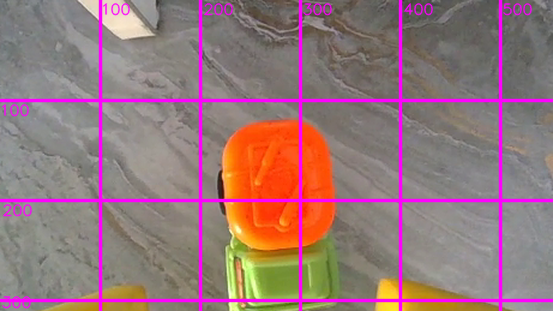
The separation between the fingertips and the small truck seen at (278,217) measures 2 cm.
